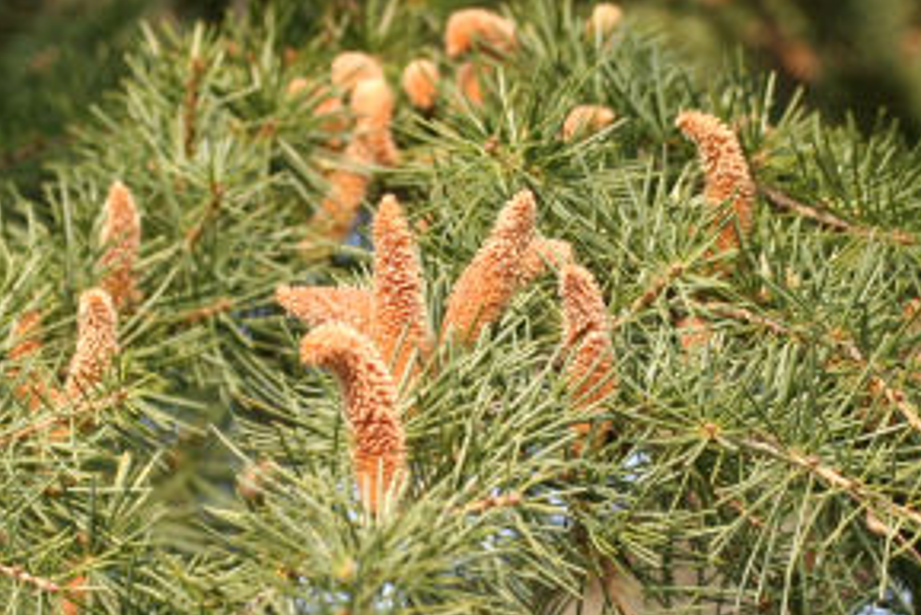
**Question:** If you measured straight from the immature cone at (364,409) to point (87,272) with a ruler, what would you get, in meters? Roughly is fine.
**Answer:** 0.14 m

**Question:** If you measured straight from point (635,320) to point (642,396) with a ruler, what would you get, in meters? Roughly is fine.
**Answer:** 0.03 m

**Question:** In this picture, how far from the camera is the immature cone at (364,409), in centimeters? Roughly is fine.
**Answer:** 50 cm

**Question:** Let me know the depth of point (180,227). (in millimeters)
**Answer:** 633 mm

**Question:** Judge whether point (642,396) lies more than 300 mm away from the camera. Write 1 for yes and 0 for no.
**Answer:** 1

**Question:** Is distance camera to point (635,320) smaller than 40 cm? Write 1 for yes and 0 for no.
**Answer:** 0

